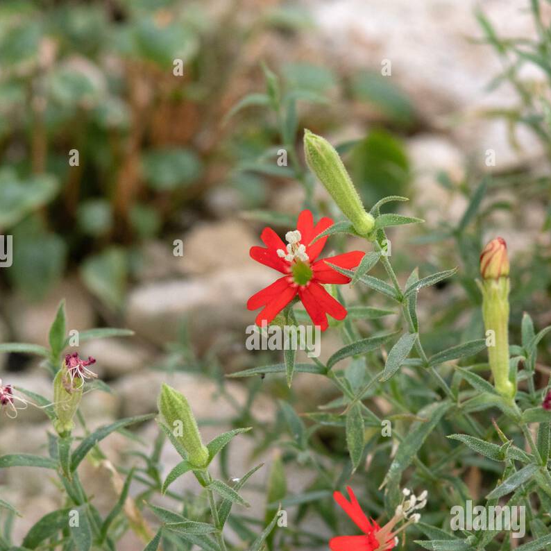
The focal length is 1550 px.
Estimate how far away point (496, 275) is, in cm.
25.7
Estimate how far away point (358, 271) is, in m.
0.256
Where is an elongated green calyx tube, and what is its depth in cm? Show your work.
Pixel: (496, 313)
Edges: (493, 241), (503, 396)
Size in the image = √((503 - 493)² + (396 - 241)²) = 155 px
Actual size ≈ 2.6 cm
Depth = focal length × actual size / size in the image = 1550 × 2.6 / 155 = 26.0 cm
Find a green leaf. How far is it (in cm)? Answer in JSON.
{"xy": [535, 545], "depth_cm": 26.4}
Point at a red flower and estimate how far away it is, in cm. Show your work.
Pixel: (301, 271)
Edges: (268, 322), (313, 216)
Size in the image = √((313 - 268)² + (322 - 216)²) = 115 px
Actual size ≈ 2.0 cm
Depth = focal length × actual size / size in the image = 1550 × 2.0 / 115 = 27.0 cm
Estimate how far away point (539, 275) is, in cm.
35.9
